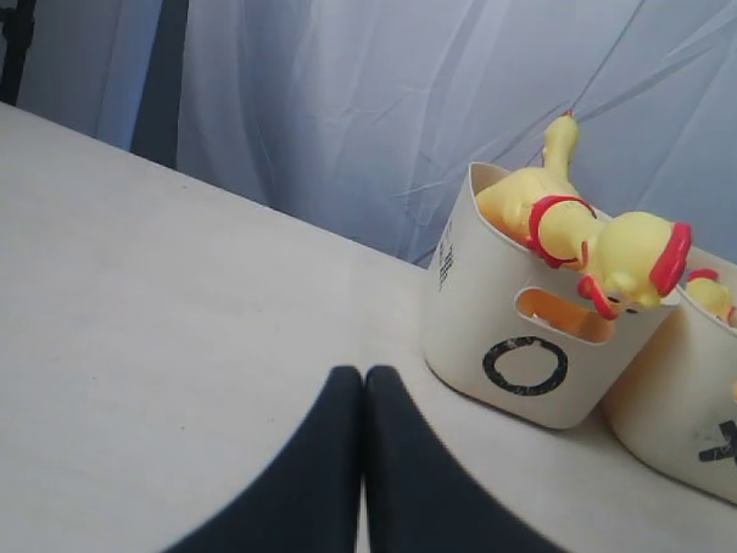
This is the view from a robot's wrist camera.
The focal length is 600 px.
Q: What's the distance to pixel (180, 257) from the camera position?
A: 53.8 cm
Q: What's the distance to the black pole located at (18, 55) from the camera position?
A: 73.0 cm
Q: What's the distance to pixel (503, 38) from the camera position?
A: 72.9 cm
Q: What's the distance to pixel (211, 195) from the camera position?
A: 67.2 cm
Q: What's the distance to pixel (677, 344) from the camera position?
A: 50.8 cm
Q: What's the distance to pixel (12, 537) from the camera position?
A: 28.3 cm
